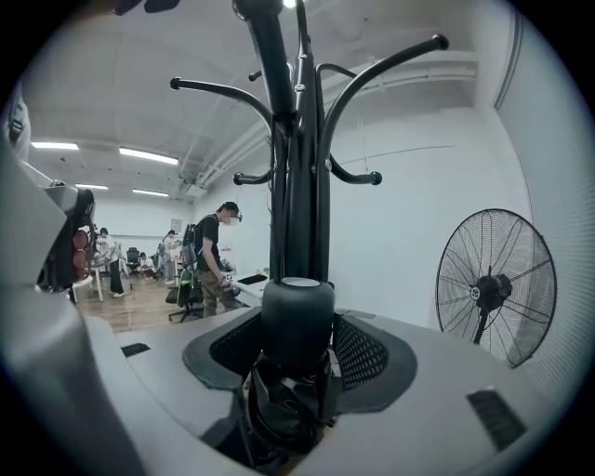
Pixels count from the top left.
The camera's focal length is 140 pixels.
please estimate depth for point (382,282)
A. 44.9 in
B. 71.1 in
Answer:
A
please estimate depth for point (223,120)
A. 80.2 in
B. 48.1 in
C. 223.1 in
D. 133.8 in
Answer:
A
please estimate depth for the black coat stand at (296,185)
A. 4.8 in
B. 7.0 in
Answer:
A
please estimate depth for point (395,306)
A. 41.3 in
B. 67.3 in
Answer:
A
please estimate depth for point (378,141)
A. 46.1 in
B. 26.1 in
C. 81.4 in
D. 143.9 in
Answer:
A
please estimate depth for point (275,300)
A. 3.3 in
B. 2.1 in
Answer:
A
